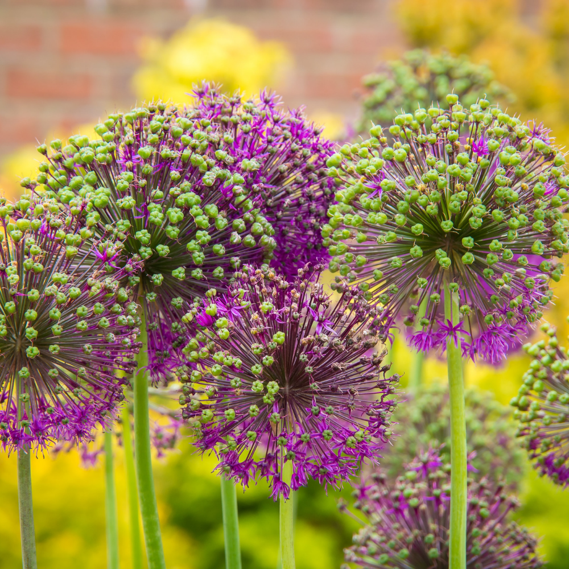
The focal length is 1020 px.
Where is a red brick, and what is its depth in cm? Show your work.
Pixel: (100, 37)
Edges: (60, 37), (140, 37)
Size in the image = 140 - 60 = 80 px
Real size ≈ 21.0 cm
Depth = focal length * real size / size in the image = 1020 * 21.0 / 80 = 267.8 cm
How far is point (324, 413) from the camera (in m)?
0.964
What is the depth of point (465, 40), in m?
2.291
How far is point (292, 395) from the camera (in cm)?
96.9
